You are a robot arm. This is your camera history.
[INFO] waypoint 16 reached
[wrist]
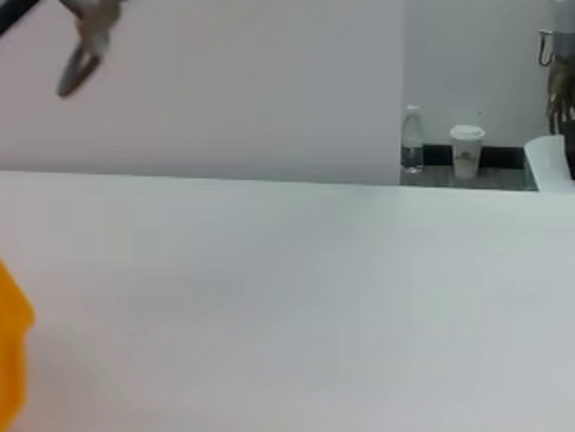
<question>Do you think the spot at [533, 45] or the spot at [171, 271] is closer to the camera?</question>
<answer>I'd say the spot at [171, 271].</answer>
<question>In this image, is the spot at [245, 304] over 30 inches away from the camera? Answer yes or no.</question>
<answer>no</answer>
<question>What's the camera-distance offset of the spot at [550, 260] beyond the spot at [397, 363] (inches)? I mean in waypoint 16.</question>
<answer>I'd say 4.0 inches.</answer>
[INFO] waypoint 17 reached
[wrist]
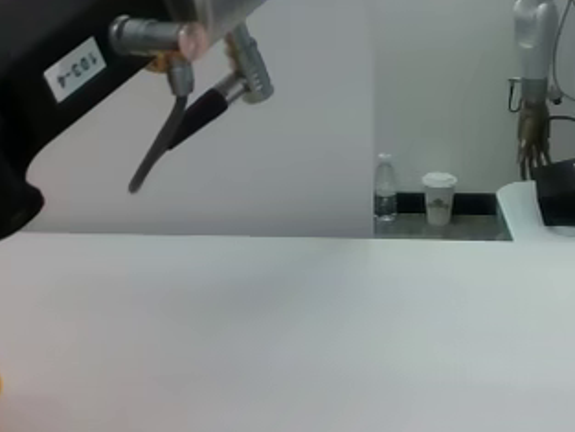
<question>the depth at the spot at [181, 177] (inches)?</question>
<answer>29.9 inches.</answer>
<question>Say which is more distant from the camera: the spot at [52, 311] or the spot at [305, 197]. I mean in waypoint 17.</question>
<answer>Probably the spot at [305, 197].</answer>
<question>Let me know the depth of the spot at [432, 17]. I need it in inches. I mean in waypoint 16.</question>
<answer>It's 101.1 inches away.</answer>
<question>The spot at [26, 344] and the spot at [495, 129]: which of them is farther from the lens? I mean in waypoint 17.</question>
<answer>The spot at [495, 129] is further.</answer>
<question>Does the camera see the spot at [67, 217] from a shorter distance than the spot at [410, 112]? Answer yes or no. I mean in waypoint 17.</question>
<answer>yes</answer>
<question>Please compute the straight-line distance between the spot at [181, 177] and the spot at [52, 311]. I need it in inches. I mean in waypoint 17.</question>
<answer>About 5.9 inches, straight-line.</answer>
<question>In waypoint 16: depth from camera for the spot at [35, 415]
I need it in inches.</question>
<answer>Close to 19.6 inches.</answer>
